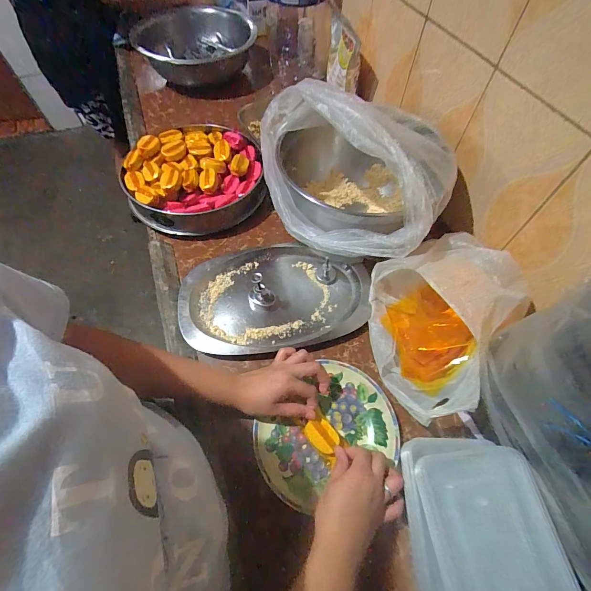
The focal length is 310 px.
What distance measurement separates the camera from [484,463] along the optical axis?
358 millimetres

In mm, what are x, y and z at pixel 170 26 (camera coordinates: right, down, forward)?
(-403, -868, 1017)

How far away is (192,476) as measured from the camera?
0.960 ft

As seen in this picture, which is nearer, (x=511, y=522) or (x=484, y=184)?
(x=511, y=522)

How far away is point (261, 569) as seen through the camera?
377mm

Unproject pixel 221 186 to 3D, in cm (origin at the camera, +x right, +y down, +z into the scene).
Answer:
(-16.2, -23.9, 68.9)

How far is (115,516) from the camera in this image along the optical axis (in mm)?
183

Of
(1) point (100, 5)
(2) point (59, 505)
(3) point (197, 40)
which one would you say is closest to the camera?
(2) point (59, 505)

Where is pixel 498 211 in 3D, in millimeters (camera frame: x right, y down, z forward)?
(365, -151, 566)

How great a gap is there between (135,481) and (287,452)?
0.286 metres

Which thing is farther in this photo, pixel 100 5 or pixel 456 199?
pixel 100 5

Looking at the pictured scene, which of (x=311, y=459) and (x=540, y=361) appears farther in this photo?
(x=311, y=459)

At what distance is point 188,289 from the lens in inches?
23.50

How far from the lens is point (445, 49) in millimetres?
583

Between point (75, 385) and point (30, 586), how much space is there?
97 millimetres

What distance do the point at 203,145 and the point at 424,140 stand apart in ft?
1.567

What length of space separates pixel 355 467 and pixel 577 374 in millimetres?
257

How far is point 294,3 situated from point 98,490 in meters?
1.161

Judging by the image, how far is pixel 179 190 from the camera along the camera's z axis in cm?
64.6

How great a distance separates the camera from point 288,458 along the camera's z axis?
0.457 metres

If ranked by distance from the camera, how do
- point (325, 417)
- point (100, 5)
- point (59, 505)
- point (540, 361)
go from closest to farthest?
1. point (59, 505)
2. point (540, 361)
3. point (325, 417)
4. point (100, 5)

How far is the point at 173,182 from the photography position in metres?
0.649

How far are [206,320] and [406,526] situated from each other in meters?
0.434
